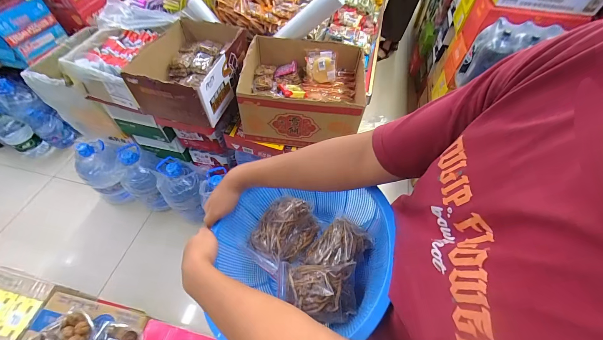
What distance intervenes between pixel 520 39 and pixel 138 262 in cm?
254.7

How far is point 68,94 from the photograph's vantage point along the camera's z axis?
3.897 ft

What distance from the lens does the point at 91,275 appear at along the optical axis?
2.014m

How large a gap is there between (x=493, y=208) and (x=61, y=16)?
9.393 feet

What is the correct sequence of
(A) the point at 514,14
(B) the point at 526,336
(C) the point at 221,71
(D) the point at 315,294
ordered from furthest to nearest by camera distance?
(A) the point at 514,14, (C) the point at 221,71, (D) the point at 315,294, (B) the point at 526,336

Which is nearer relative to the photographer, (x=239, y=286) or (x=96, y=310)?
(x=239, y=286)

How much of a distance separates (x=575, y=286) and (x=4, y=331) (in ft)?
4.072

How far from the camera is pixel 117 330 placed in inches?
27.93

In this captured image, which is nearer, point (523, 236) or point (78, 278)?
point (523, 236)

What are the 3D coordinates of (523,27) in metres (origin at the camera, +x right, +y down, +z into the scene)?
(0.882, -0.566, 1.038)

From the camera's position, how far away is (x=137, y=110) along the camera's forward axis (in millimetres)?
1109

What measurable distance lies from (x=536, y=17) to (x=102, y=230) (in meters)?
2.947

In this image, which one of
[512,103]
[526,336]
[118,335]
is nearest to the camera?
[526,336]

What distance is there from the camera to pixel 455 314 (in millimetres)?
217

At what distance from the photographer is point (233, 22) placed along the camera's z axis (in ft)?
3.996

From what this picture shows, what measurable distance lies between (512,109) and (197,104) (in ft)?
3.104

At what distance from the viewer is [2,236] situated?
64.55 inches

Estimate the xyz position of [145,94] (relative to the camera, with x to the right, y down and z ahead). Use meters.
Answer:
(-0.590, -0.285, 0.988)

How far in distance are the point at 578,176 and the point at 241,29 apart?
1292 millimetres

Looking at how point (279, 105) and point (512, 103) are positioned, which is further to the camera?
point (279, 105)

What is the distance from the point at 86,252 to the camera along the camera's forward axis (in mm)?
1990

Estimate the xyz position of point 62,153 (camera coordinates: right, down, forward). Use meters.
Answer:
(-1.896, -0.134, 2.068)

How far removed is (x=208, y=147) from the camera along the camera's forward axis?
1.381 meters
